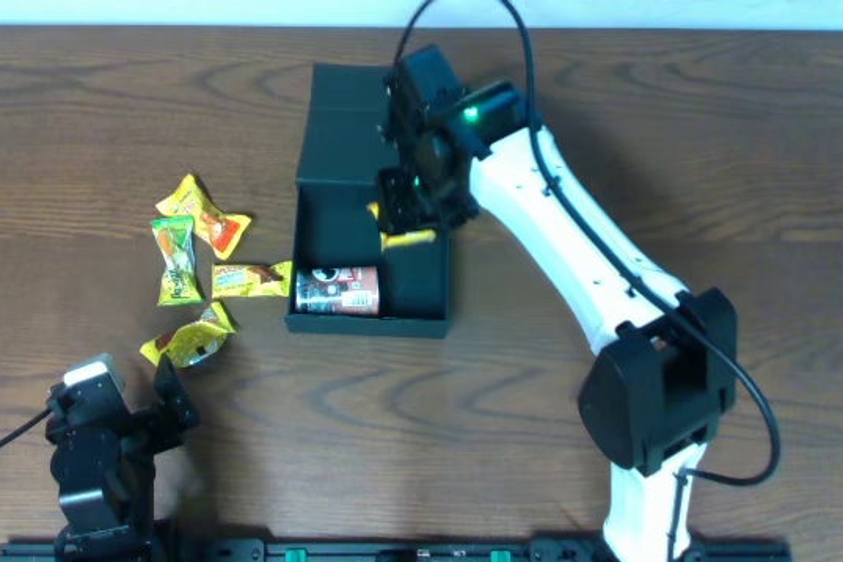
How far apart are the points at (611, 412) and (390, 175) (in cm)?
34.0
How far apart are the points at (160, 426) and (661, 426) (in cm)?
47.1
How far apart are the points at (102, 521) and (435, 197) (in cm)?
40.4
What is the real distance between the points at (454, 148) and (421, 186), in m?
0.121
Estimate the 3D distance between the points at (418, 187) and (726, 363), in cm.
31.9
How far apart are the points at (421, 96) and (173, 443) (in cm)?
42.6
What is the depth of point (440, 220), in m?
0.727
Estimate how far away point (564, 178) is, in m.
0.525
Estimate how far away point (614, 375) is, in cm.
45.8
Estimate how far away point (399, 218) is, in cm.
71.5
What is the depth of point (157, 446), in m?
0.735
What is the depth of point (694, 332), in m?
0.500
